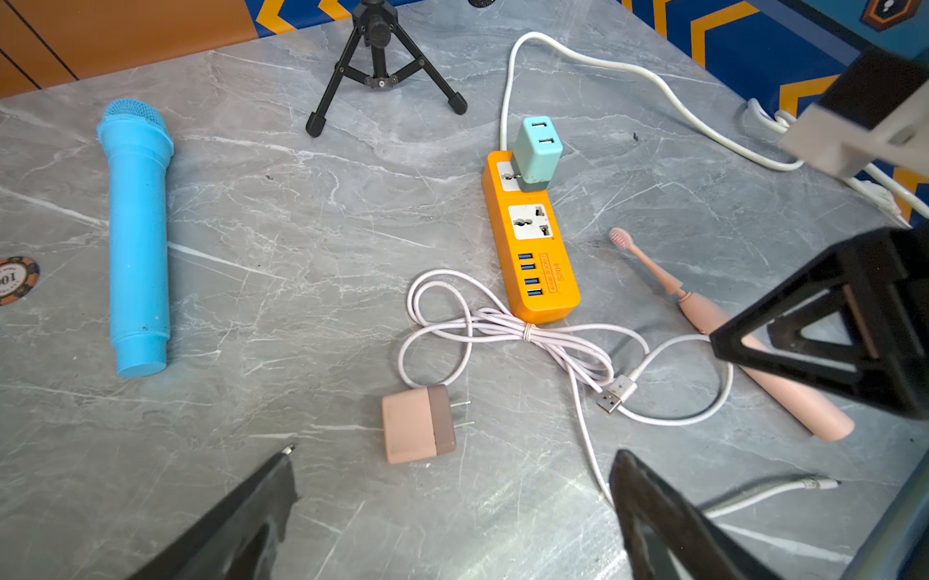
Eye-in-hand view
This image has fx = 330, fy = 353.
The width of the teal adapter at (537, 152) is 0.04 metres.
